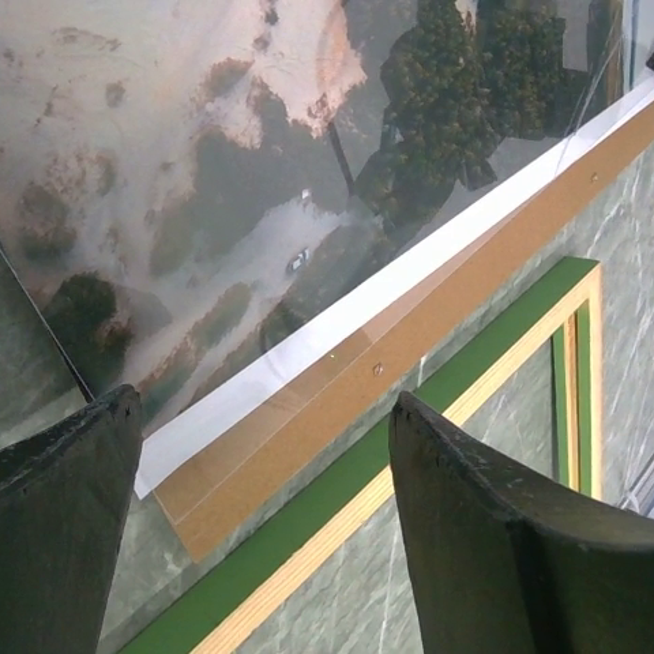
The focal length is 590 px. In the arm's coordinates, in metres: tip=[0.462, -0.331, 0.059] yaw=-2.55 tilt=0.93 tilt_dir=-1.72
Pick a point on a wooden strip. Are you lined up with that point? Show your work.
Wooden strip: pixel (228, 496)
Going straight down, the gripper lands at: (186, 365)
Gap right in the image ≈ 0.016 m
Gap up in the image ≈ -0.051 m
Image right, in the arm's axes = (cos(yaw), sin(yaw)) = (cos(-2.55), sin(-2.55)) = (-0.830, -0.558)
Image up, in the arm's axes = (-sin(yaw), cos(yaw)) = (0.558, -0.830)
Move = gap right * image right + gap up * image up = 0.016 * (-0.830, -0.558) + (-0.051) * (0.558, -0.830) = (-0.042, 0.033) m
Target = tip + move = (0.462, -0.331) + (-0.042, 0.033) = (0.420, -0.298) m
Distance to move = sqrt((-0.042)^2 + 0.033^2) = 0.053 m
Lined up (within 0.02 m)? 0.053 >= 0.02, so no
